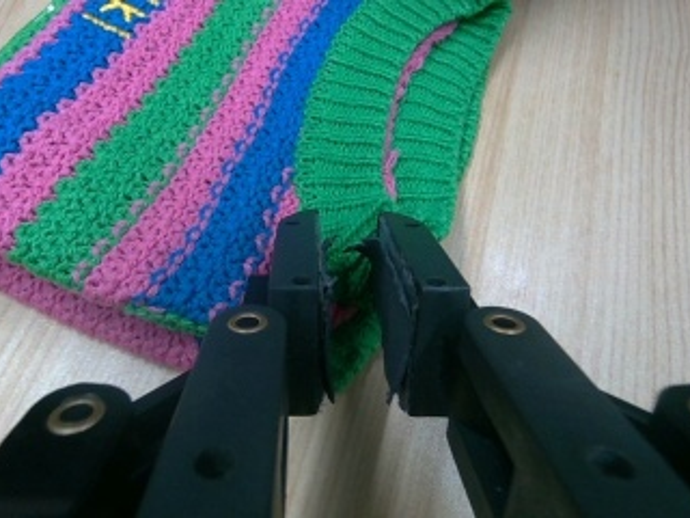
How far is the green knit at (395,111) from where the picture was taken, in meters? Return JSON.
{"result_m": 0.135}
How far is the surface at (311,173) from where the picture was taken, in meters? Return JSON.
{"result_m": 0.110}
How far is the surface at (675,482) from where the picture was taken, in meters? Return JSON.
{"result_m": 0.047}
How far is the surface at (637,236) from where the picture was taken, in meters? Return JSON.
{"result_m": 0.129}
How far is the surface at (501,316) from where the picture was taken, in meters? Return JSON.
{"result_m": 0.074}
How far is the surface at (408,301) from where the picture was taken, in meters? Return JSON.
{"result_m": 0.079}
